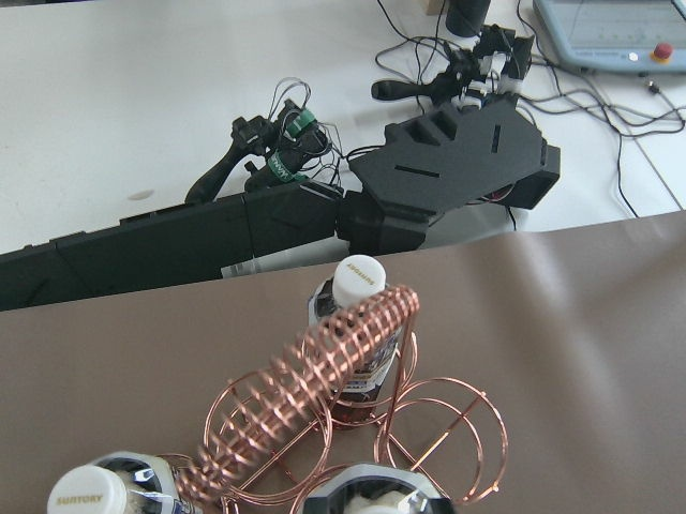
**Distance from camera to the surface at [55, 477]: does it exceed 20 centimetres?
a: Yes
b: No**
a

**The surface at [218, 106] and the surface at [295, 239]: which of them is farther from the lens?
a: the surface at [218, 106]
b: the surface at [295, 239]**
a

**Estimate the camera's range to the surface at [1, 291].
a: 108.9 centimetres
b: 22.6 centimetres
c: 49.6 centimetres**
c

**how far is the surface at [295, 239] from the surface at [218, 106] in real life
a: 32.1 centimetres
b: 15.4 centimetres**
a

**In the actual world, the surface at [423, 79] is how far from the surface at [1, 291]?
a: 104.9 centimetres
b: 69.7 centimetres**
b

**I want the one farther from the camera, the surface at [423, 79] or the surface at [506, 191].
a: the surface at [423, 79]
b: the surface at [506, 191]**
a

